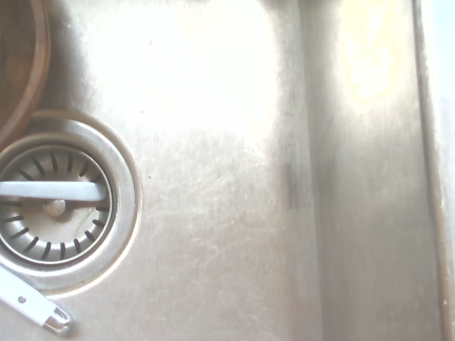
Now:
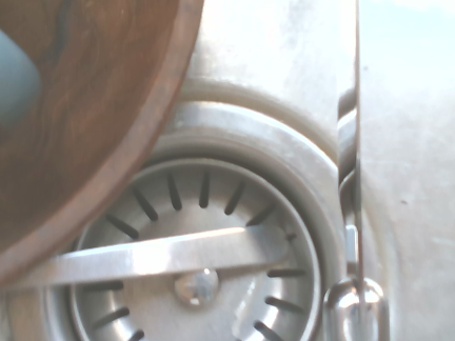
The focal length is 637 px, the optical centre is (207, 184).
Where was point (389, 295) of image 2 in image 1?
[136, 219]
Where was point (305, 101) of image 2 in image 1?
[111, 123]
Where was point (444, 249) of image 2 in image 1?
[164, 201]
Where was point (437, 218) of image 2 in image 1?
[163, 186]
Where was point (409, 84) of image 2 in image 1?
[160, 122]
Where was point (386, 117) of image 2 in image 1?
[147, 136]
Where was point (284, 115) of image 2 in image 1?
[100, 129]
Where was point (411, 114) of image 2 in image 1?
[159, 136]
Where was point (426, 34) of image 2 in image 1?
[172, 99]
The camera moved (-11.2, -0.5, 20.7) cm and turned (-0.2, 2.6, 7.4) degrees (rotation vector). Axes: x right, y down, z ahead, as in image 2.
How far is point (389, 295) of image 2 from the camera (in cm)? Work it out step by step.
Match in image 1: (136, 219)
Lens distortion: small
Corrected for the turn = (136, 219) rotated by (0.2, -2.6, -7.4) degrees = (112, 228)
Parallax in x = 112 - 389 = -277 px
Pixels from centre = 112 - 207 = -95 px
Depth = (focal length * move right - pixels from centre * move ahead) / parallax = (637 * (-11.2) - (-95) * 20.7) / (-277) = (-7134.4 - (-1966.5)) / (-277) = -5167.9 / (-277) = 18.7 cm
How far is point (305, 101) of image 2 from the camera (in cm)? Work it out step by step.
Match in image 1: (111, 123)
Lens distortion: small
Corrected for the turn = (111, 123) rotated by (0.2, -2.6, -7.4) degrees = (74, 135)
Parallax in x = 74 - 305 = -231 px
Pixels from centre = 74 - 207 = -133 px
Depth = (focal length * move right - pixels from centre * move ahead) / parallax = (637 * (-11.2) - (-133) * 20.7) / (-231) = (-7134.4 - (-2753.1)) / (-231) = -4381.3 / (-231) = 19.0 cm
